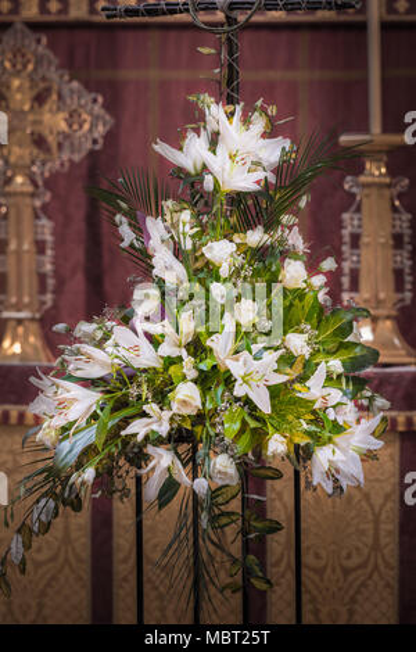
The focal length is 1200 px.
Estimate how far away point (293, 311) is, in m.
3.168
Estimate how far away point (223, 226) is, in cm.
323.0
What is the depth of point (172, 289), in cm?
311.0
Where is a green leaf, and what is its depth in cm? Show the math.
Position in the image: (85, 440)
Edges: (54, 462), (139, 405)
Apparent size = √((139 - 54)² + (462 - 405)²) = 102 px
True size ≈ 26.0 cm
Distance = focal length · true size / apparent size = 1200 · 26.0 / 102 = 305.9 cm
